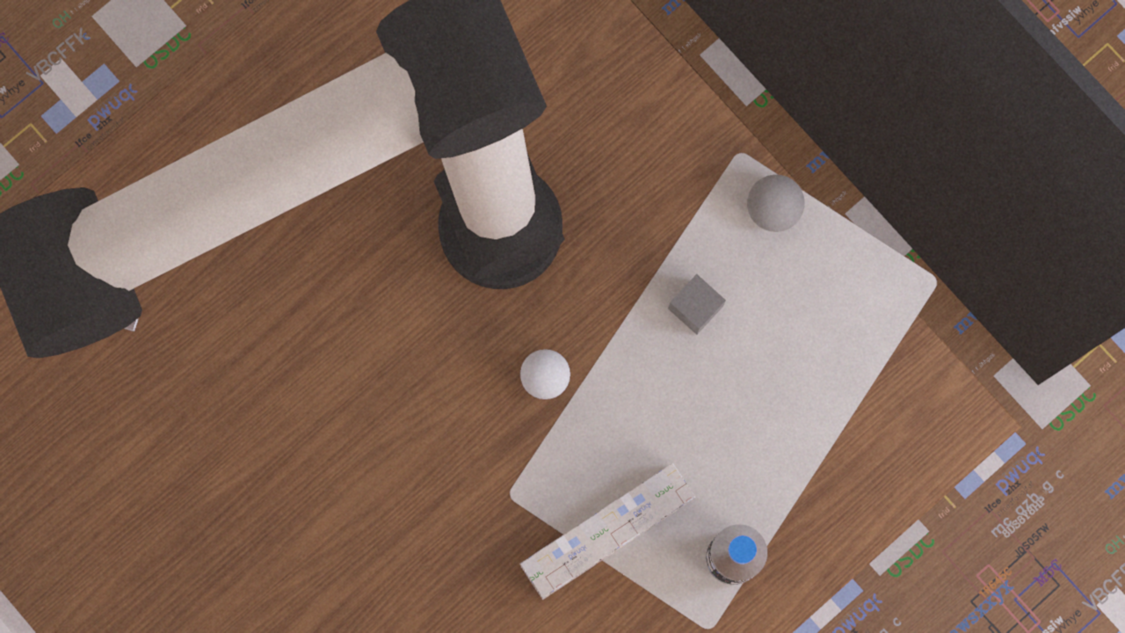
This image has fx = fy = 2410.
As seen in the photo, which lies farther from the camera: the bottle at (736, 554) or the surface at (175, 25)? The surface at (175, 25).
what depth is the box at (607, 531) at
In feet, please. 8.9 feet.
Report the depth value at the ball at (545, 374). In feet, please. 9.0 feet.
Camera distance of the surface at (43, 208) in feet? 7.0 feet.
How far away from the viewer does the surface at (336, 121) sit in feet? 6.8 feet.
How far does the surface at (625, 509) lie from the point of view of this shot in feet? 9.0 feet.
